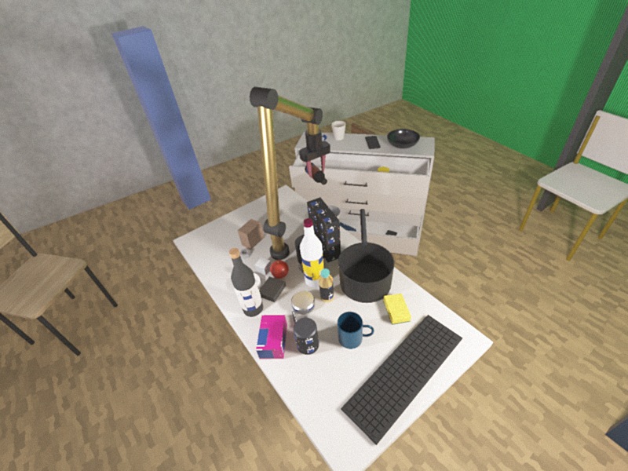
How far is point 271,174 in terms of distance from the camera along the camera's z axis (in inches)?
48.70

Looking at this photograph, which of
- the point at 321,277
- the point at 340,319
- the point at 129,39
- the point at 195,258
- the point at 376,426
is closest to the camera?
the point at 376,426

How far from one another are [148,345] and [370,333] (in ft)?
5.728

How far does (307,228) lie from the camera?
1.171m

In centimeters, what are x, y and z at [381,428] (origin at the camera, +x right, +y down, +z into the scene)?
(18.4, 52.1, 95.9)

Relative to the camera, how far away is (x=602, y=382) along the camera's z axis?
1901mm

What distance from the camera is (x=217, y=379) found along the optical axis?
6.852 feet

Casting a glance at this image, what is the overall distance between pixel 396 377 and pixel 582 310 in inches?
72.87

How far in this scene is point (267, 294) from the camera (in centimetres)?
130.9

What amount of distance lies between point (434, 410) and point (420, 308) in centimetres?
95.1

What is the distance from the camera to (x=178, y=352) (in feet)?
7.352

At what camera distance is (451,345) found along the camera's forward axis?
1114mm

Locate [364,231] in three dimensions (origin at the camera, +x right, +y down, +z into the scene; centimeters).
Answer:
(19.6, -1.4, 136.9)

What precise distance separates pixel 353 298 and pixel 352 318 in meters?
0.126

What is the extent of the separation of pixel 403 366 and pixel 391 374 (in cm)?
4.7

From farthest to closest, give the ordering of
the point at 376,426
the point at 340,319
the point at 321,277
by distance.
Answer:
the point at 321,277 > the point at 340,319 > the point at 376,426

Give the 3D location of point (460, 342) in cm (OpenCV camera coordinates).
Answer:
(47.0, 34.4, 113.8)

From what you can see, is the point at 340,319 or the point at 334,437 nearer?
the point at 334,437

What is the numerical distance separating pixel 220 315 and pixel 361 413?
1.623 m

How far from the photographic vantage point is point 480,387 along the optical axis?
193.4cm

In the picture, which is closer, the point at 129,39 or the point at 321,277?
the point at 321,277

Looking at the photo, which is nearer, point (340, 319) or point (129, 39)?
point (340, 319)

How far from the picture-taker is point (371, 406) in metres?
1.005
